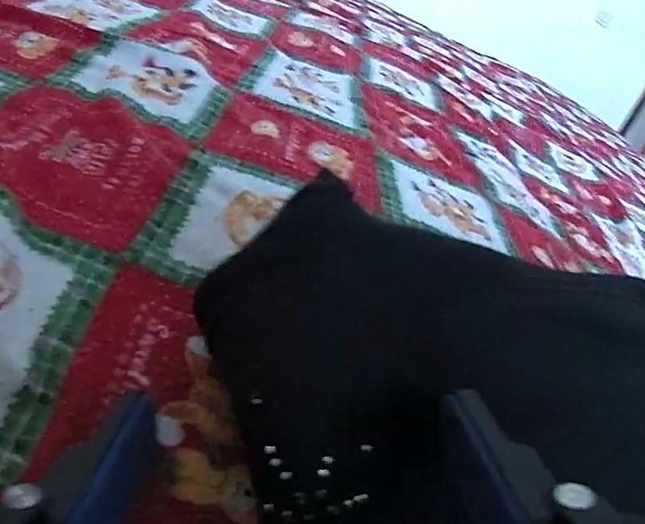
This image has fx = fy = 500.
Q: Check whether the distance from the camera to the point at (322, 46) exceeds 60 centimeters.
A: no
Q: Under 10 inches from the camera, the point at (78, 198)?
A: yes
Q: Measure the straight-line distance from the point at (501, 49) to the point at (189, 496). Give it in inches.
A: A string stretched from the point at (501, 49) to the point at (189, 496) would measure 97.2 inches.
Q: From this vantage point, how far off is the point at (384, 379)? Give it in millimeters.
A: From where the picture was taken, the point at (384, 379) is about 120 millimeters away.
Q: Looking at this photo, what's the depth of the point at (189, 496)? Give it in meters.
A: Relative to the camera, the point at (189, 496) sits at a depth of 0.109 meters.
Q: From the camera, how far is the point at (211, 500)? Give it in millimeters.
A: The point at (211, 500) has a depth from the camera of 110 millimeters.
